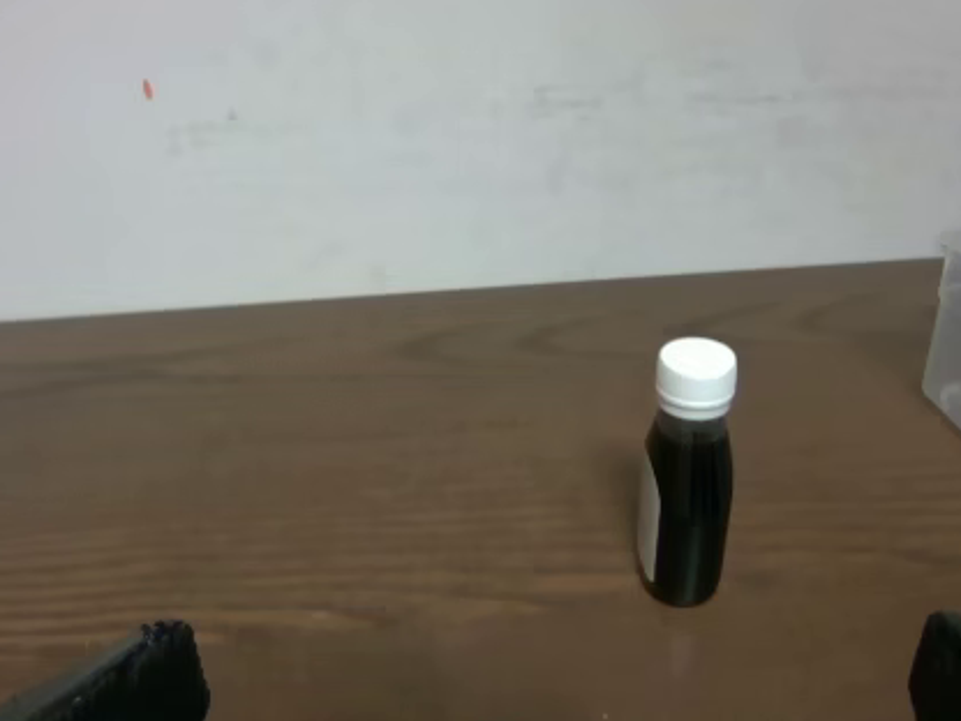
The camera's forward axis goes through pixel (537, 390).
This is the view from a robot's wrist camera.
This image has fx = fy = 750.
From the gripper camera's point of view, where exactly is the bottle? Please answer with x, y, z in inches using the axes x right, y up, z backward.
(2.3, -1.1, -11.4)
